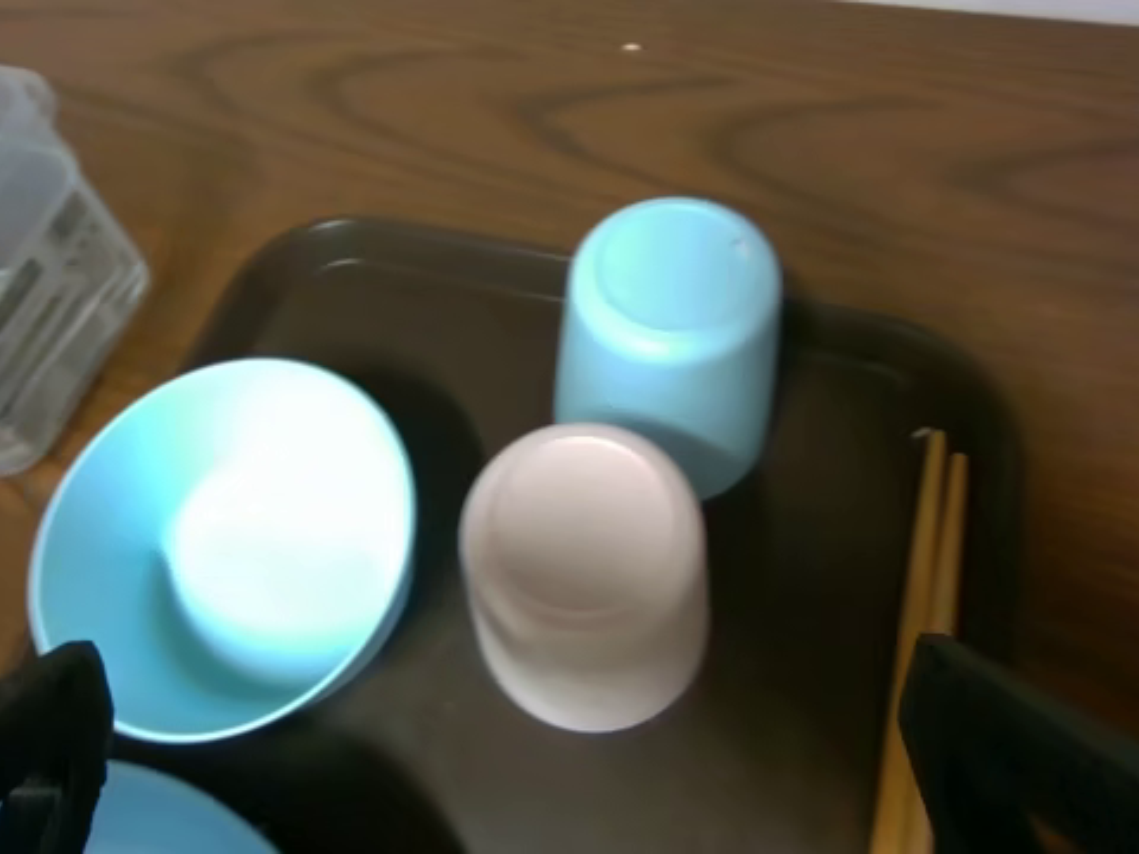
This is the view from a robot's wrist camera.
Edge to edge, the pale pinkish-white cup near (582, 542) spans 54 millimeters.
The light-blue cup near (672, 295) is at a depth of 206 millimeters.
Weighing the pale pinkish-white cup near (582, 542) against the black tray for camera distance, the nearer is the pale pinkish-white cup.
